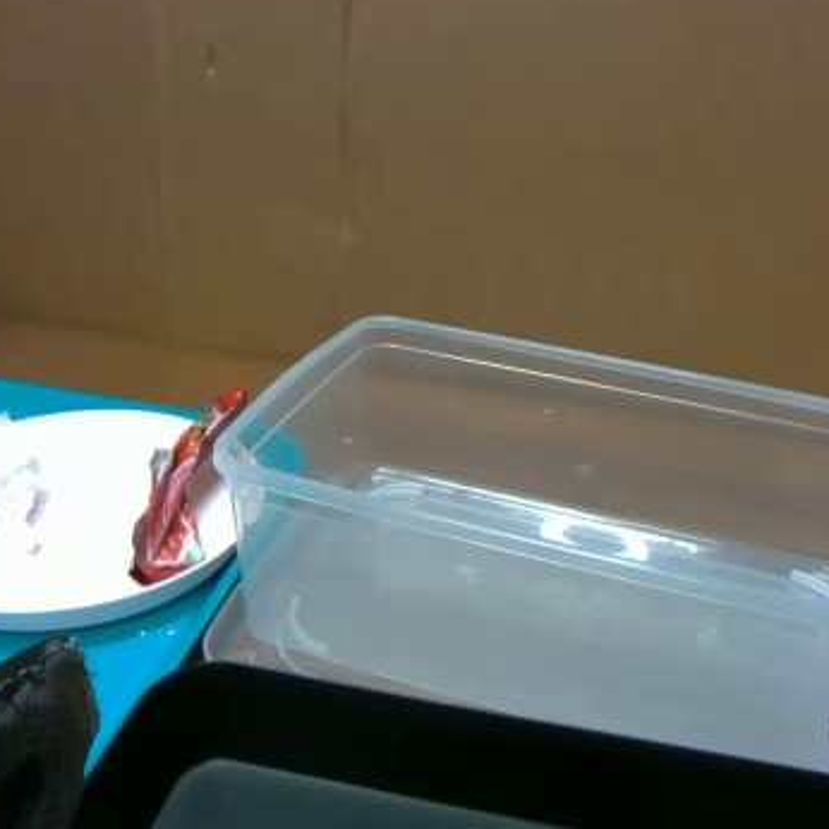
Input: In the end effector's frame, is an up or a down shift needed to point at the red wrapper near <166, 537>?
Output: down
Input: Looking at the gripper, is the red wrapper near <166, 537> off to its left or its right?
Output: left
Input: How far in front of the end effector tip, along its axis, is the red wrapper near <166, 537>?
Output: 251 mm
